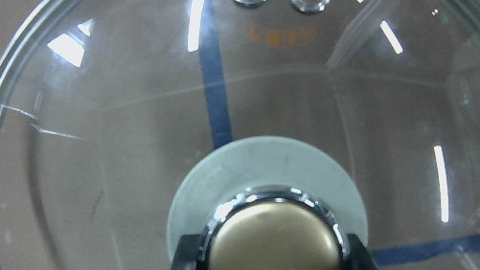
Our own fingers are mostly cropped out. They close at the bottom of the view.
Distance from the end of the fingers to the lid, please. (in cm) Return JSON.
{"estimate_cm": 11.7}
